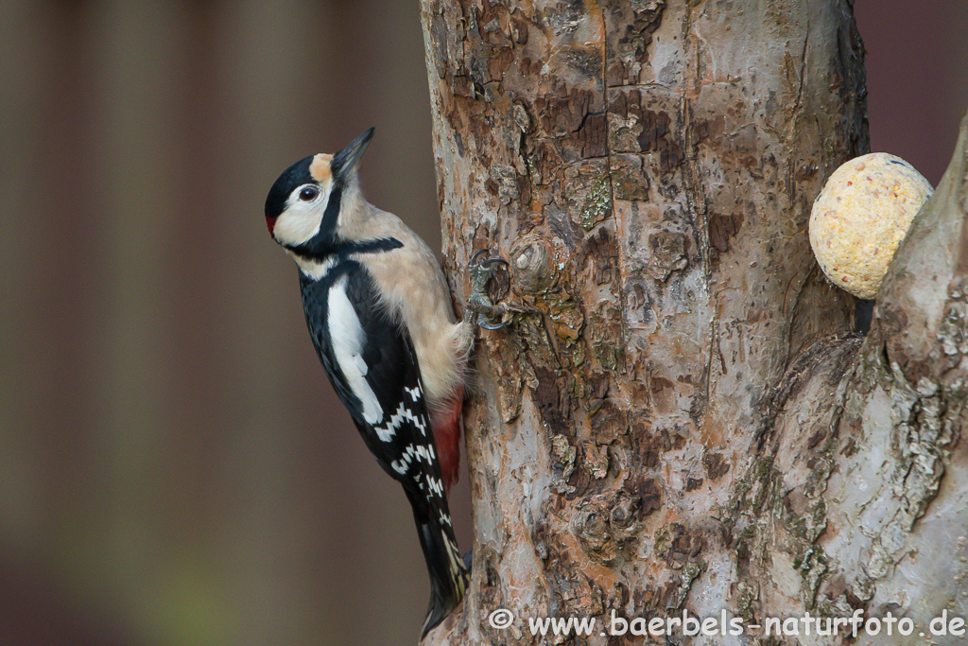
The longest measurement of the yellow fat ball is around 2.4 inches.
